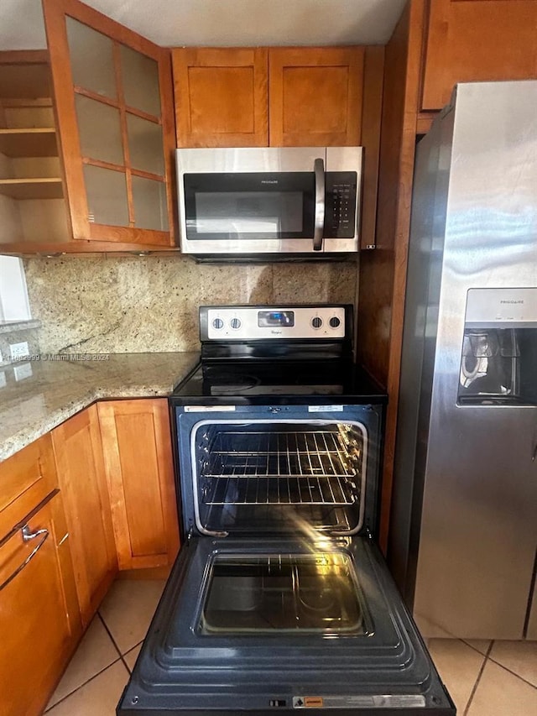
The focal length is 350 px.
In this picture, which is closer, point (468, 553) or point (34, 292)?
point (468, 553)

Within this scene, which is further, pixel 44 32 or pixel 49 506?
pixel 44 32

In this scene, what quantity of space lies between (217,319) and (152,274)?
541 millimetres

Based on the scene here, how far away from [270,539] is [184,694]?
0.53 metres

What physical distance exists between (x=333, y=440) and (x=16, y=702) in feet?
4.31

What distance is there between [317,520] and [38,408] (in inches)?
43.7

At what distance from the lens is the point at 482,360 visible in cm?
117

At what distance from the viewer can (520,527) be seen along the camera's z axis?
119 cm

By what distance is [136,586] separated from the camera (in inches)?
64.9

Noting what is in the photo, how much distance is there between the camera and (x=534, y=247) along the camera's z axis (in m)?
1.01

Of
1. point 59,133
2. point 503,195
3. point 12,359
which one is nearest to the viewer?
point 503,195

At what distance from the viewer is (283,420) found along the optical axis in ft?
4.12

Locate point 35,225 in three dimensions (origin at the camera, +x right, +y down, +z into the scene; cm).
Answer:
(-120, -68, 181)

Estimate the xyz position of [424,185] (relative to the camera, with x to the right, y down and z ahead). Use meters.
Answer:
(0.51, -0.56, 1.14)

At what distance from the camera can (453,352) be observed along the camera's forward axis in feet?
3.54

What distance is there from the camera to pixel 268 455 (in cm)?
160

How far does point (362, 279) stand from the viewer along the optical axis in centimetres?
184

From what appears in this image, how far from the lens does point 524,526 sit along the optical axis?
46.8 inches

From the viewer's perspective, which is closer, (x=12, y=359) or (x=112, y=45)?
(x=112, y=45)

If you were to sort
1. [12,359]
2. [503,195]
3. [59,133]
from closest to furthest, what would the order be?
[503,195], [59,133], [12,359]

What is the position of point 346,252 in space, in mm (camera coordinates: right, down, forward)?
(347, -468, 1552)

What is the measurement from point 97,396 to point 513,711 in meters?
1.80

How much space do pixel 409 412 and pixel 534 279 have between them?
559mm
